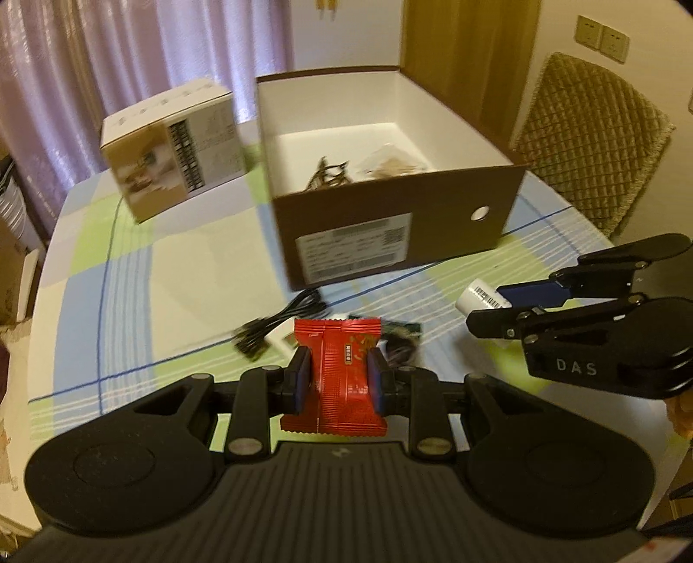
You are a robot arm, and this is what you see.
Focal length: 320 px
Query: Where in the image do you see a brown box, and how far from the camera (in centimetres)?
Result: (390, 225), 28.1cm
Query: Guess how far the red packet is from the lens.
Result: I'd estimate 14.9cm.
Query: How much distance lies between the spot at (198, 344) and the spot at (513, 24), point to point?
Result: Approximately 104.3cm.
